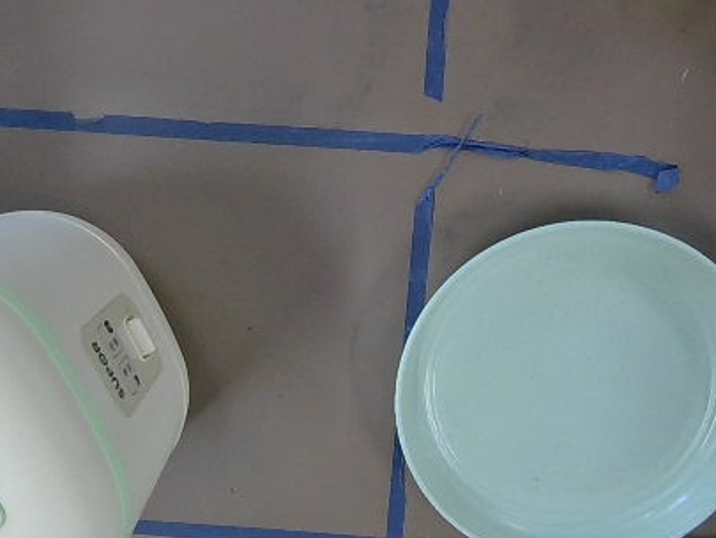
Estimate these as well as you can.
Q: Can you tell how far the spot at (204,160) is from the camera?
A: around 44.0 centimetres
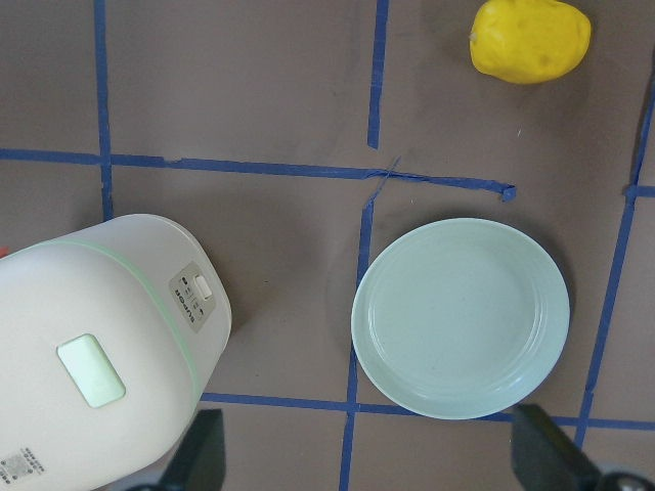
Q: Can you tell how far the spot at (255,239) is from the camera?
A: around 45.0 centimetres
